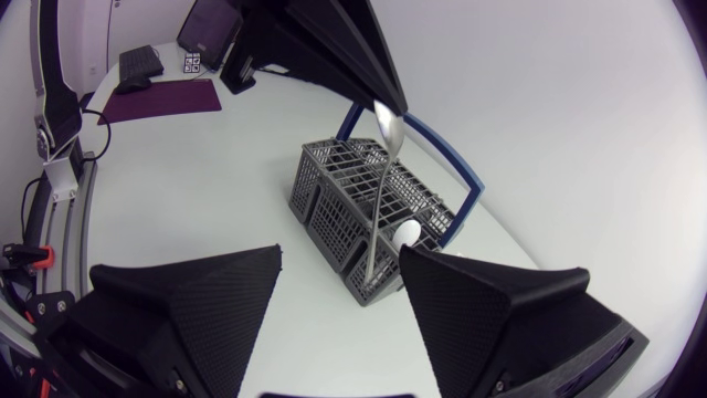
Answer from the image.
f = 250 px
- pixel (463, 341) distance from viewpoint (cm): 5.2
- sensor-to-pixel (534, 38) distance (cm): 43.4
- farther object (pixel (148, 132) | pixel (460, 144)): pixel (460, 144)
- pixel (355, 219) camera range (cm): 29.0
